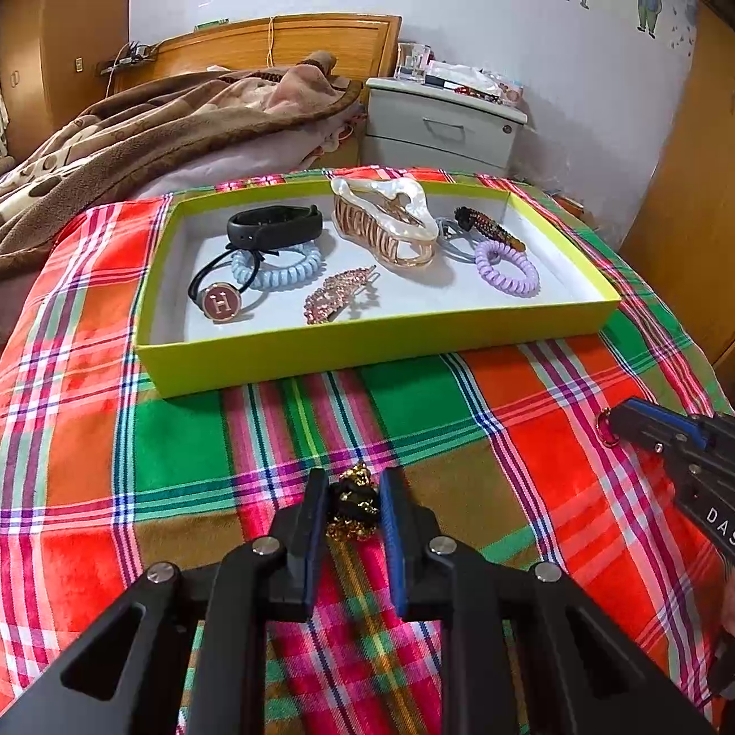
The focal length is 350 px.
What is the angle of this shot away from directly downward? 39°.
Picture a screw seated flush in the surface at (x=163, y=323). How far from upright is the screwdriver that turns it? 76°.
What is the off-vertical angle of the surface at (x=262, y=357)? 2°.
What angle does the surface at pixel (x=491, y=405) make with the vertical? 90°.
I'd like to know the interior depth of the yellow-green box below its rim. 3.0cm.
